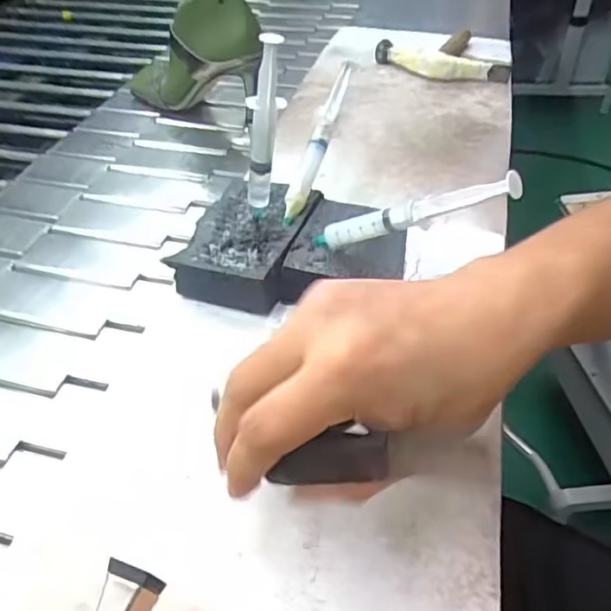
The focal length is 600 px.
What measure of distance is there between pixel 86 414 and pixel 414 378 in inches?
11.94

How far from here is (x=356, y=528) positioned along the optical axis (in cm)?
32.1

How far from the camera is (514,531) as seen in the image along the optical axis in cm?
47.3

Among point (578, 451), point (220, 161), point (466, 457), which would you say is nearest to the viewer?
point (466, 457)

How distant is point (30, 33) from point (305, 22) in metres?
0.530

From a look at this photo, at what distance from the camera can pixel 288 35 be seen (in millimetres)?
1075

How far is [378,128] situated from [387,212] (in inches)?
11.82

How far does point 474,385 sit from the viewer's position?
24.9cm

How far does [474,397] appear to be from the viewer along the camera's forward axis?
25.0 cm

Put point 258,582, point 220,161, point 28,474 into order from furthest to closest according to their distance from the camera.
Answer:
point 220,161 > point 28,474 > point 258,582

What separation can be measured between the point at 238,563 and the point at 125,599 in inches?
2.95

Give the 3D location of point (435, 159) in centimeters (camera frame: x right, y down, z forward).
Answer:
(13.3, -15.0, 61.8)

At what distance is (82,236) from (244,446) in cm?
44.9

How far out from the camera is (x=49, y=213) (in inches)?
25.63

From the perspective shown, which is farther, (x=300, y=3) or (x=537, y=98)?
(x=537, y=98)

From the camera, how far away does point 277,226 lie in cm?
47.1

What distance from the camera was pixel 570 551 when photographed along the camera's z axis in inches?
18.18

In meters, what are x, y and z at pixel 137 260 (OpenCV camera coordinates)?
(-0.163, -0.044, 0.585)

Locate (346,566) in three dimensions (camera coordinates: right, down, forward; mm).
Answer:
(21, 134, 308)

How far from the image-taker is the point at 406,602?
11.64 inches

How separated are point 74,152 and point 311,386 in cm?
64.1

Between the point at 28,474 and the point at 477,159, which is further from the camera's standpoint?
the point at 477,159
